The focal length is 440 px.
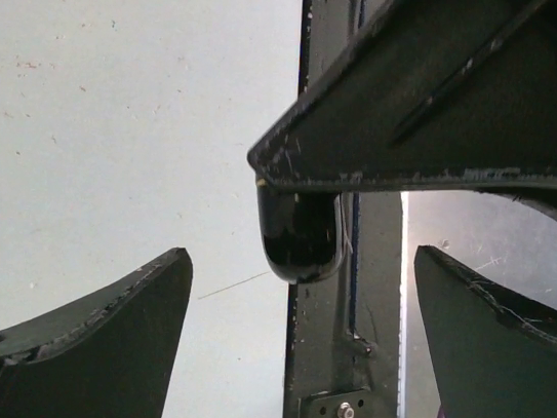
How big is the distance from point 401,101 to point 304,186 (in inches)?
1.24

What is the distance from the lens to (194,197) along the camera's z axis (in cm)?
30.6

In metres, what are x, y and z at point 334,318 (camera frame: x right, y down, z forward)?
(0.047, 0.090, 0.362)

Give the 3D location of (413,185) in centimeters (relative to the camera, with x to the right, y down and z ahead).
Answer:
(3.2, -0.6, 10.3)

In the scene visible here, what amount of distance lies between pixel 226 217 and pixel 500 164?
0.237 metres

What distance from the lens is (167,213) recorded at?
0.295 meters

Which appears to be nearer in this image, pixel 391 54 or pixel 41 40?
pixel 391 54

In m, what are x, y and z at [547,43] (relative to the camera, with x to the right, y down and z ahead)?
(0.059, -0.037, 0.093)

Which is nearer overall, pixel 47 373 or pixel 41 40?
pixel 47 373

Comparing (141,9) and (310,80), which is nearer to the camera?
(141,9)

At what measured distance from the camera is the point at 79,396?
0.081m

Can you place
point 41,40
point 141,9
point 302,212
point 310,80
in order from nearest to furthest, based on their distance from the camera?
point 302,212
point 41,40
point 141,9
point 310,80

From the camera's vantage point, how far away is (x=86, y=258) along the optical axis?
0.875 ft

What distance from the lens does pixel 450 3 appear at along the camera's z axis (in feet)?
0.315

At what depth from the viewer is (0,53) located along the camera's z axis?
0.820 ft

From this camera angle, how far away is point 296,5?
36.8 centimetres

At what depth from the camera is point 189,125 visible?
1.009 feet

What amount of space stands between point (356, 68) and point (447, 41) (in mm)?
21

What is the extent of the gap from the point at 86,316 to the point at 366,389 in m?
0.328

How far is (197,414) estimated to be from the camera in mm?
296

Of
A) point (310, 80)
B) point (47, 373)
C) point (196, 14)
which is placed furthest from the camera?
point (310, 80)

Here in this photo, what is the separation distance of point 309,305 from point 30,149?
0.720 ft

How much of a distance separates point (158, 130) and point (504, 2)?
9.46 inches
